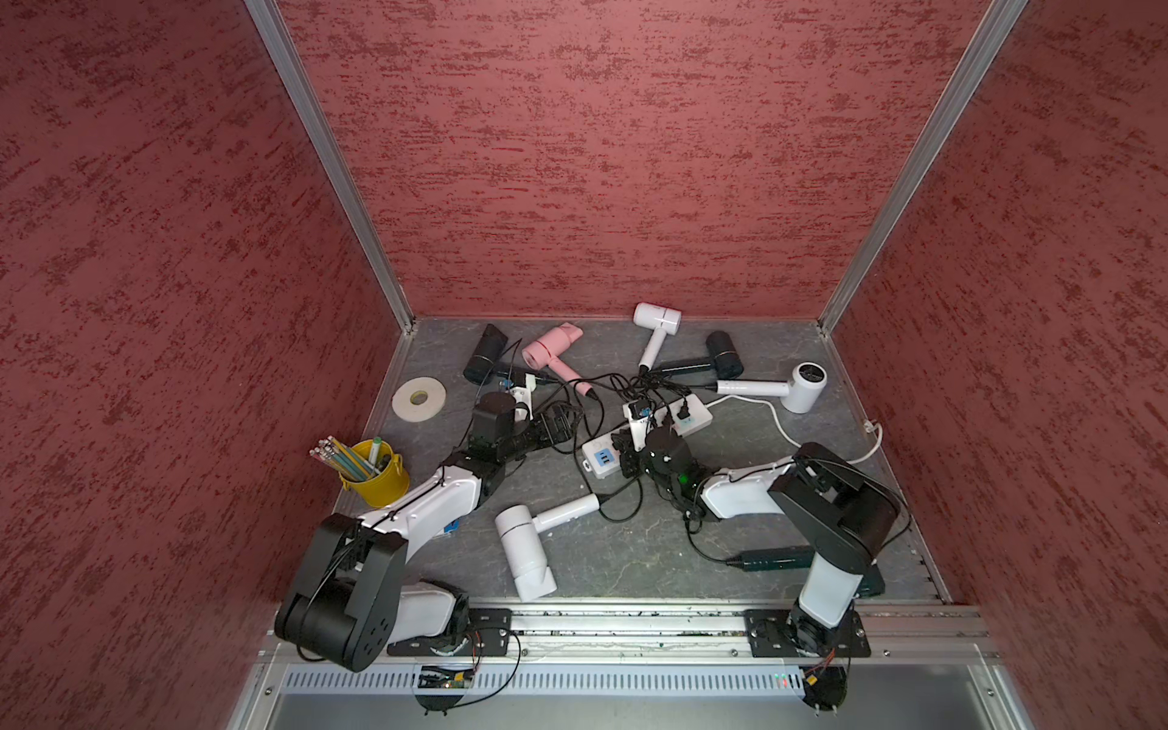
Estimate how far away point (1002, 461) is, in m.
0.732
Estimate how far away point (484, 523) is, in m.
0.862
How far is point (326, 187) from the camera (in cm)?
90.9
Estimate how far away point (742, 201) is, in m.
0.977
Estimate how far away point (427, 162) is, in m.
0.916
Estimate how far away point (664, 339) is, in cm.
115.4
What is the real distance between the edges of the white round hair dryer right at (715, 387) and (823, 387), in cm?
23.3
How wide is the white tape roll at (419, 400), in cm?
12.2
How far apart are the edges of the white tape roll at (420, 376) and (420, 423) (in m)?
0.126
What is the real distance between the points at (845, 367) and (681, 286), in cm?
50.0
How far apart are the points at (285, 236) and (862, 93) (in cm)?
108.3
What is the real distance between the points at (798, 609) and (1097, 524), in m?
0.409
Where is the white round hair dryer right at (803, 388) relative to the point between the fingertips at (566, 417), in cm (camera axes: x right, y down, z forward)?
52.1, -5.1, 10.8
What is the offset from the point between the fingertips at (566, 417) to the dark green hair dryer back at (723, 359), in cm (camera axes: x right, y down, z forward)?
37.3, -11.7, 21.2
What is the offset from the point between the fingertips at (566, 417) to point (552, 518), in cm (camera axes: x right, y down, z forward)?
-2.3, 18.9, -3.2
